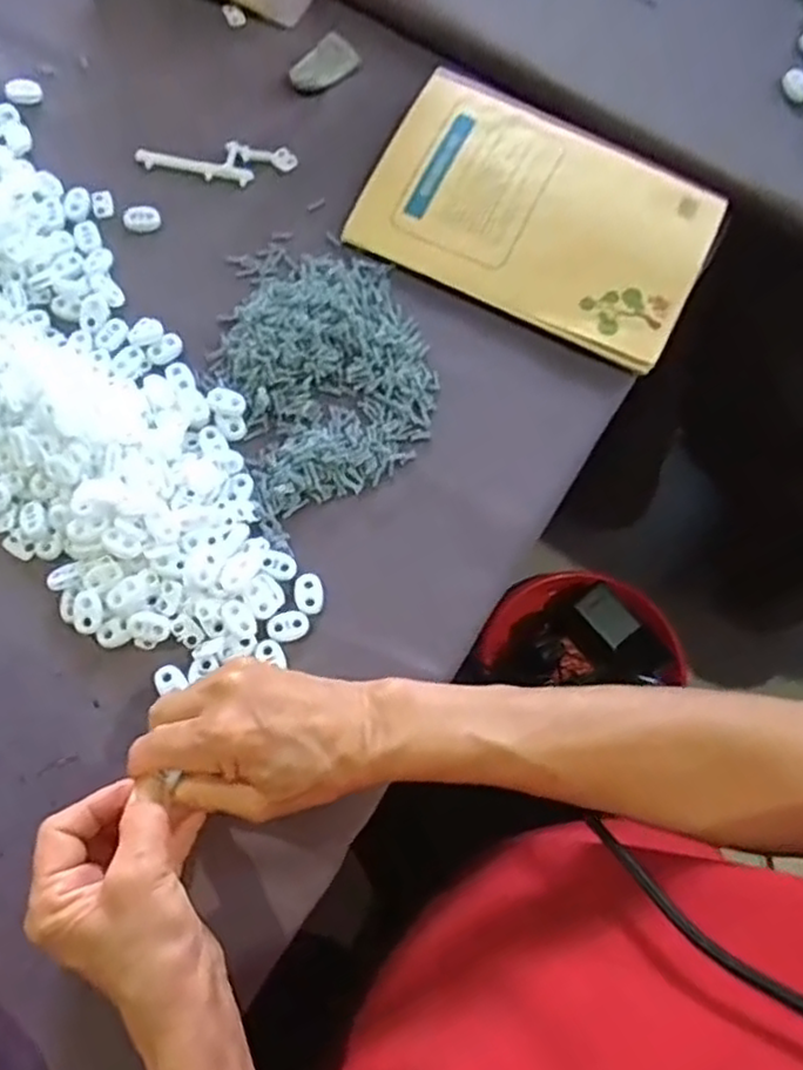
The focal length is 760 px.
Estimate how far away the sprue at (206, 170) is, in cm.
48.7
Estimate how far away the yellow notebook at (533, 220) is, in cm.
47.6
